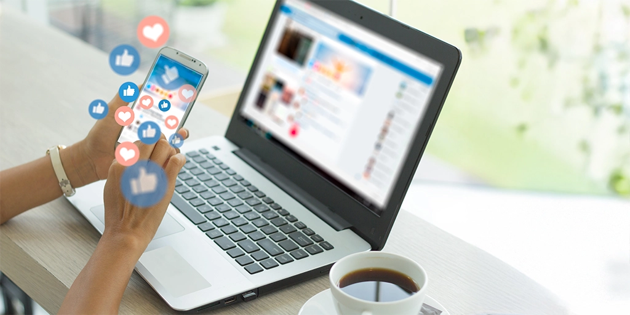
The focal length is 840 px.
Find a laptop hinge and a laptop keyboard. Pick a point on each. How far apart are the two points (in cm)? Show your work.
Laptop hinge: pixel (293, 190), depth ≈ 107.8 cm
Laptop keyboard: pixel (241, 215), depth ≈ 101.2 cm
Gap across the image ≈ 6.8 cm
Depth gap = 107.8 − 101.2 = 6.6 cm
Straight-line distance = √(gap across the image² + depth gap²) = √(6.8² + 6.6²) = 9.5 cm
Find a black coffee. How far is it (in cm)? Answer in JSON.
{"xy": [378, 285], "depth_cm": 84.2}
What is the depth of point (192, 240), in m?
0.966
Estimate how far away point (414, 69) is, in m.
0.958
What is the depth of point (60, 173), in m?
1.038
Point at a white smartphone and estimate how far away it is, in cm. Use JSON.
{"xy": [168, 90], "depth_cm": 98.8}
